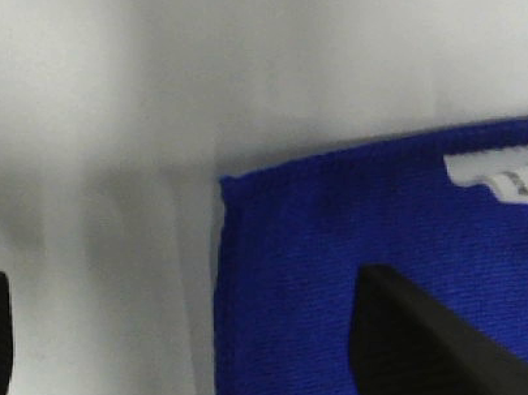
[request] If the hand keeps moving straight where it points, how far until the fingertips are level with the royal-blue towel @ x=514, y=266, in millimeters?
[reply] 35
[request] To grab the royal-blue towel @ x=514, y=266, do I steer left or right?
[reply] right
